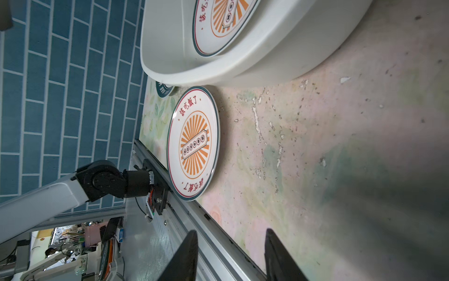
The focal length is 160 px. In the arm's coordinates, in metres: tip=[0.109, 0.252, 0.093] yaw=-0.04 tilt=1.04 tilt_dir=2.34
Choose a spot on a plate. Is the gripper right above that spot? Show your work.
Plate: pixel (194, 130)
Where the gripper would land: (294, 214)
Error right in the picture ≈ -0.175 m
Error up in the picture ≈ 0.109 m
Picture right, in the arm's axes = (cos(yaw), sin(yaw)) = (cos(-0.04), sin(-0.04)) = (0.999, -0.040)
Picture up, in the arm's axes = (-sin(yaw), cos(yaw)) = (0.040, 0.999)
Move = error right · picture right + error up · picture up = -0.175 · (0.999, -0.040) + 0.109 · (0.040, 0.999) = (-0.170, 0.116) m
New position = tip + move = (0.109, 0.252) + (-0.170, 0.116) = (-0.061, 0.368) m
Length of the move = √((-0.170)² + 0.116²) = 0.206 m
Lined up (within 0.02 m)? 0.206 ≥ 0.02, so no
